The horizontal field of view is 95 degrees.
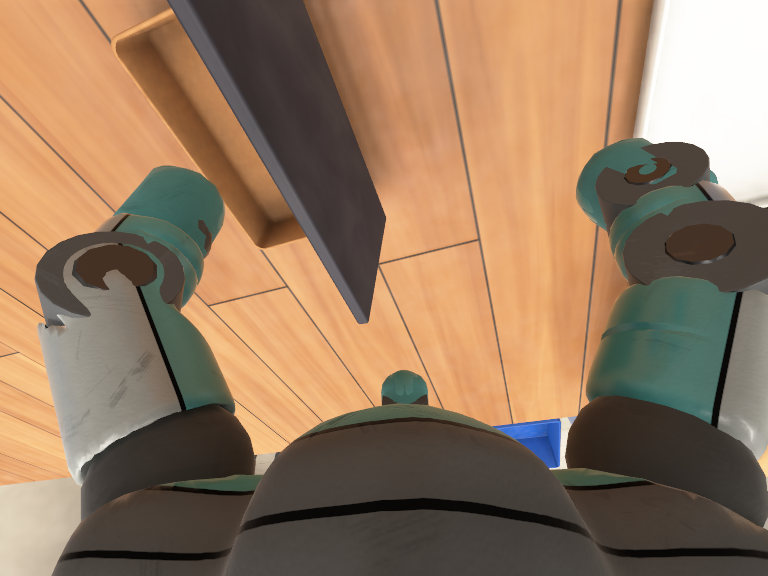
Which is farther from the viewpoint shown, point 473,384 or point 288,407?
point 288,407

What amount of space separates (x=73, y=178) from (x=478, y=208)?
403mm

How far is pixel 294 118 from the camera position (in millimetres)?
173

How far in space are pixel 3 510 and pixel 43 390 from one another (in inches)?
171.22

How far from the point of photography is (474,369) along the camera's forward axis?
1.854 ft

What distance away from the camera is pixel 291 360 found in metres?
0.558

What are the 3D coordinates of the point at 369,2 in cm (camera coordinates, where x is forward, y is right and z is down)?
(24.8, -1.0, -20.1)

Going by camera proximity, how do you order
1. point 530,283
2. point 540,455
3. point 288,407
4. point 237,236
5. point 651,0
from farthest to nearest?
point 540,455, point 288,407, point 530,283, point 237,236, point 651,0

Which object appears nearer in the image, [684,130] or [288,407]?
[684,130]

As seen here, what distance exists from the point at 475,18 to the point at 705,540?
12.18 inches

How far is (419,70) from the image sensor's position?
0.276 meters

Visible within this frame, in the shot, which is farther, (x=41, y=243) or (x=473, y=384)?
(x=473, y=384)

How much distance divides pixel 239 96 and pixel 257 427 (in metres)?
0.727

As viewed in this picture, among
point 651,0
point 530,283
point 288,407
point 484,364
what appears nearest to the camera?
point 651,0

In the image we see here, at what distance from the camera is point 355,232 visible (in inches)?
9.03

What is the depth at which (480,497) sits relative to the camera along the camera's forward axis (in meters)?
0.028

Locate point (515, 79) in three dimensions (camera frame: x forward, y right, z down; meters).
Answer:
(0.279, 0.104, -0.165)

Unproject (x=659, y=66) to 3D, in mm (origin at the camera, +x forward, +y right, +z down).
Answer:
(268, 210, -168)

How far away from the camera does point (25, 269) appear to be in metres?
0.432

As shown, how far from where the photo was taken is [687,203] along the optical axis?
0.069m

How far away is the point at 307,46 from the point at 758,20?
1.031 ft

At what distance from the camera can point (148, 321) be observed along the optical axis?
63mm

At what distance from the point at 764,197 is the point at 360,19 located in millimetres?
406
